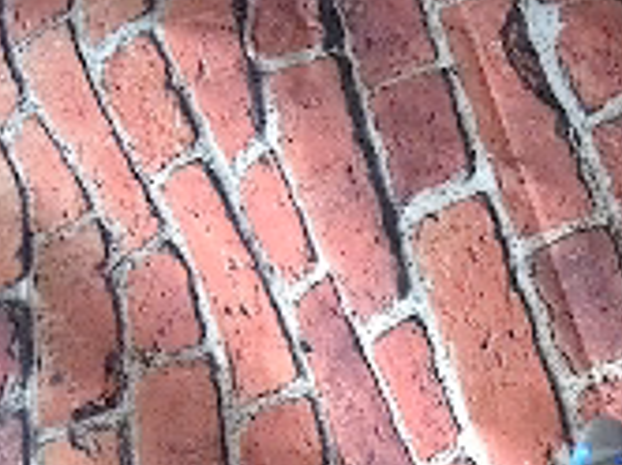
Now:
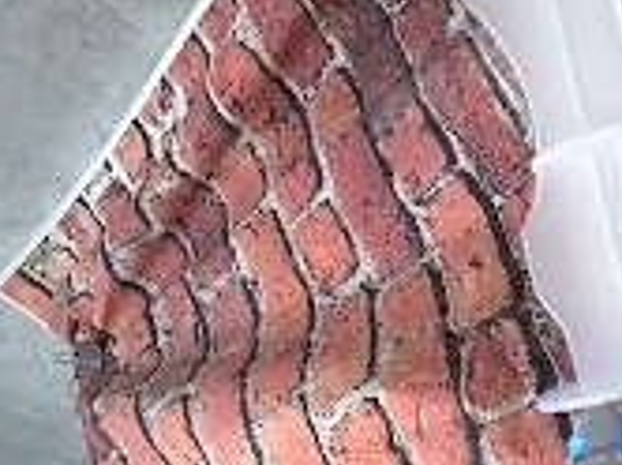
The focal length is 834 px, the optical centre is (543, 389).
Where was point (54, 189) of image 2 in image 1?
out of view
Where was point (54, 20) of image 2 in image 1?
out of view
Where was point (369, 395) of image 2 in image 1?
[145, 29]
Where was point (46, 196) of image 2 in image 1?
out of view
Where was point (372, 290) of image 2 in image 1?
out of view
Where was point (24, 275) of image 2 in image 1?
out of view
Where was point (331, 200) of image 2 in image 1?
out of view
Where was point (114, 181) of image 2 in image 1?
out of view
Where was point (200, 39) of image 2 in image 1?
out of view
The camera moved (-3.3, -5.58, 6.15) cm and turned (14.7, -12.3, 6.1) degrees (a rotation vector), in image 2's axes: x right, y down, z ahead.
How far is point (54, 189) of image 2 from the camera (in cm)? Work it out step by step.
In image 1: out of view, so can't triangulate
Depth ≈ 106.3 cm
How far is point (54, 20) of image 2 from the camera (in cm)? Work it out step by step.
In image 1: out of view, so can't triangulate
Depth ≈ 90.5 cm
